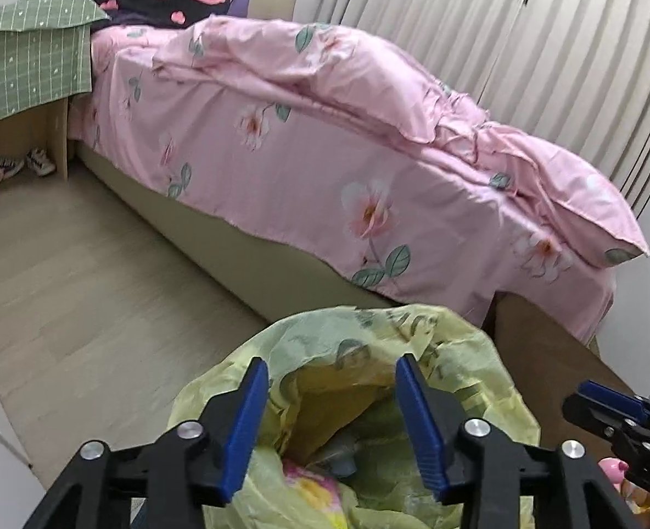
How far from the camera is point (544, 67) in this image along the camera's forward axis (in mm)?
1530

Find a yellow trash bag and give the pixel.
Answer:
[388, 506]

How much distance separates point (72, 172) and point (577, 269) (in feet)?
5.65

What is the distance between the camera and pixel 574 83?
1.46 meters

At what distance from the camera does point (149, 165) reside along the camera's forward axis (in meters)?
0.87

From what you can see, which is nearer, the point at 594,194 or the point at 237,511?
the point at 237,511

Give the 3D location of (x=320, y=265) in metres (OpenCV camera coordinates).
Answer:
(-0.008, 0.003, 0.675)

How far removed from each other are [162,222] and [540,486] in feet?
3.45

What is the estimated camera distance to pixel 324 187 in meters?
0.61

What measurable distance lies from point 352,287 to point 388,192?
0.20 m

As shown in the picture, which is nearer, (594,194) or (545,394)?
(545,394)

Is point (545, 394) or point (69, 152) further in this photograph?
point (69, 152)

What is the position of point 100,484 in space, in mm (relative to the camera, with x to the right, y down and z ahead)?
(-53, 50, 52)

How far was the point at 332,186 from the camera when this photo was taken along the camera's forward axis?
0.61 m

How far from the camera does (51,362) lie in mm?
572

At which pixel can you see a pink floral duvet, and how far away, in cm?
(361, 154), 55.6 cm

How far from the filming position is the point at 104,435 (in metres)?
0.52

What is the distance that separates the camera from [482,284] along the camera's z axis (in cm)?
51.9

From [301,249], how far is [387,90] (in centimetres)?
35.4

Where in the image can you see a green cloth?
(15, 66)
